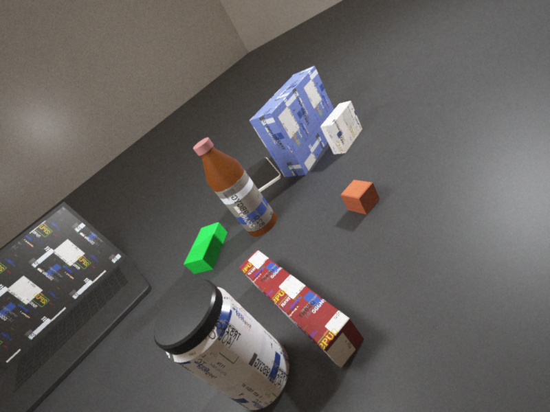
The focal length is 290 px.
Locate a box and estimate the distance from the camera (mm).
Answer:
(295,123), 581 mm

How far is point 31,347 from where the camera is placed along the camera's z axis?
0.642m

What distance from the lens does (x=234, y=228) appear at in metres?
0.595

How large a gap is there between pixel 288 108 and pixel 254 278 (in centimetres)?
34.4

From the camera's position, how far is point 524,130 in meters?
0.390

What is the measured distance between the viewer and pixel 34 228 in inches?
26.33

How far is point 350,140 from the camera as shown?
59.6cm

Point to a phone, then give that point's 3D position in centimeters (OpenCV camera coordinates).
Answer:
[263,174], at (-2.7, -7.5, 69.4)

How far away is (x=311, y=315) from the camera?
299 mm

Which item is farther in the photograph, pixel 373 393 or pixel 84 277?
pixel 84 277

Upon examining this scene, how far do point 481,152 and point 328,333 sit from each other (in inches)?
13.08

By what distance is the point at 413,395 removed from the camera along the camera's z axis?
0.793ft

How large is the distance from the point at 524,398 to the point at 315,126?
531 millimetres

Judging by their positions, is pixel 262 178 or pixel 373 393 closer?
pixel 373 393

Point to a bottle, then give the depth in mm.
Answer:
(236, 189), 473 mm

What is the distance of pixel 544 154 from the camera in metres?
0.347

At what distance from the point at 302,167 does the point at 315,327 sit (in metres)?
0.368

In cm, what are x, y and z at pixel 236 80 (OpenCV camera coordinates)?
(-29.9, -96.6, 223.1)

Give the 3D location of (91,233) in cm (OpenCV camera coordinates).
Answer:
(-45.2, 6.7, 71.5)

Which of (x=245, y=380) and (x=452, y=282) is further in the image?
(x=452, y=282)
